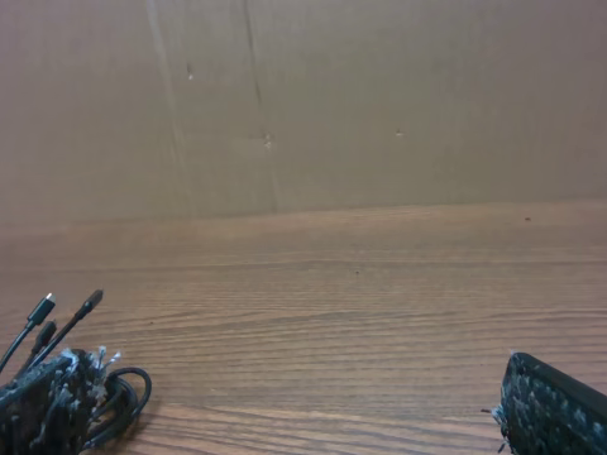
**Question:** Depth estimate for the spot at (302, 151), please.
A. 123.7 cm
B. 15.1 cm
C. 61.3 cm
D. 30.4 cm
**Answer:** C.

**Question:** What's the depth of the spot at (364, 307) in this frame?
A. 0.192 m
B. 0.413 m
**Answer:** B.

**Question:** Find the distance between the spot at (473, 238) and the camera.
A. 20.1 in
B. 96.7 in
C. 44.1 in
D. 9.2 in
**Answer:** A.

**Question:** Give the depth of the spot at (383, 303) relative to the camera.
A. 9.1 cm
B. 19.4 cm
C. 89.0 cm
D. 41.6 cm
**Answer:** D.

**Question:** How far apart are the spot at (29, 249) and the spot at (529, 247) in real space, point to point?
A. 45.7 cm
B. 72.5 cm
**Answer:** B.

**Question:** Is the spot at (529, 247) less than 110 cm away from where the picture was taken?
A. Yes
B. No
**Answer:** A.

